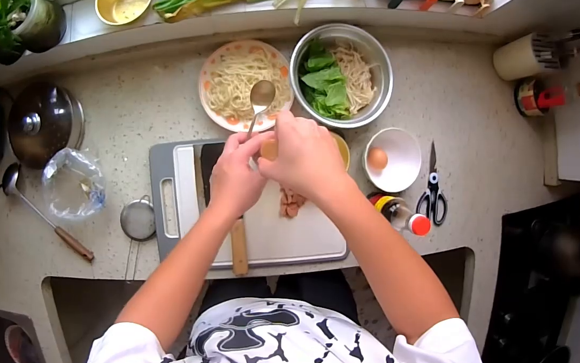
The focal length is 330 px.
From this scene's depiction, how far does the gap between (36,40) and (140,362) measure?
61.2 cm

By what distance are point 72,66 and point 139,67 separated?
0.589 feet

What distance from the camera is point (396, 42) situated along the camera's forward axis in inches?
28.80

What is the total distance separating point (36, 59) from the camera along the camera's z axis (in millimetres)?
578

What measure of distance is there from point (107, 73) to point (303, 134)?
22.05 inches

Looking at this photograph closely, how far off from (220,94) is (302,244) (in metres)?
0.374

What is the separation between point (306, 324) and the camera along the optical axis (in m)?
0.441

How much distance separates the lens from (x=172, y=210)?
27.89 inches

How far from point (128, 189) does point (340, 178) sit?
1.717ft

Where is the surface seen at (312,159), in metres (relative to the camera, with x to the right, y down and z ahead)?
(0.027, -0.026, 0.392)

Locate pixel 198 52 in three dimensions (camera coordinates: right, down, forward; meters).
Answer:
(-0.201, -0.292, 0.688)

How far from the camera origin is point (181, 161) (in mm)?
697

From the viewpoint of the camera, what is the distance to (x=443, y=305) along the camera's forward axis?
1.195 feet

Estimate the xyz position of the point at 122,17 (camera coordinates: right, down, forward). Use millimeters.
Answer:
(-318, -322, 527)

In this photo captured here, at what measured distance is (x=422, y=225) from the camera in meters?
0.517

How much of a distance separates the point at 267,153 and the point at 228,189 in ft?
0.254

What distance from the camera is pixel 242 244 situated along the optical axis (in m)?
0.696

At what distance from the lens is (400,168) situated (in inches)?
27.94
